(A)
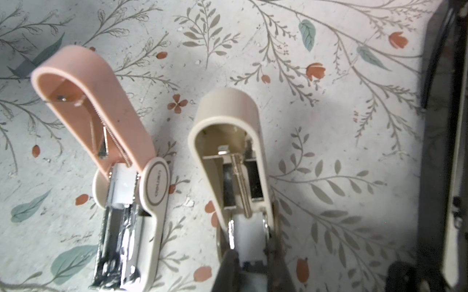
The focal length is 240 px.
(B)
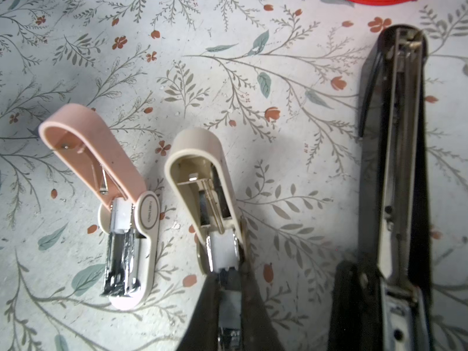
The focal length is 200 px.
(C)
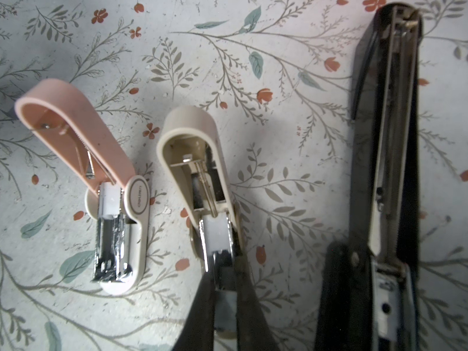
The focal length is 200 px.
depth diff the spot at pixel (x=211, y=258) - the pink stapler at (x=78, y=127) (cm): 2.1
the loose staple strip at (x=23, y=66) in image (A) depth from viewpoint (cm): 19.5
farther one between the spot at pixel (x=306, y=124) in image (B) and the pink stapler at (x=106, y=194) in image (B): spot at pixel (x=306, y=124) in image (B)
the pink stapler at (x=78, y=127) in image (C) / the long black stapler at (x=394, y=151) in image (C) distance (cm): 14.9
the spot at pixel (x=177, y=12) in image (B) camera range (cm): 19.5
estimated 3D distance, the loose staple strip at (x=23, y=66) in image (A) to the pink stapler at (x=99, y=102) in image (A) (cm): 15.4
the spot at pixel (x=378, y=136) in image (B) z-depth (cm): 10.6
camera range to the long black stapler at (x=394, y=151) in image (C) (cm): 10.2
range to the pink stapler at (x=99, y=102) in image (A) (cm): 9.4
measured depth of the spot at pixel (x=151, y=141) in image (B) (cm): 15.8
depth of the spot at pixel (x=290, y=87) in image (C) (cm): 14.4
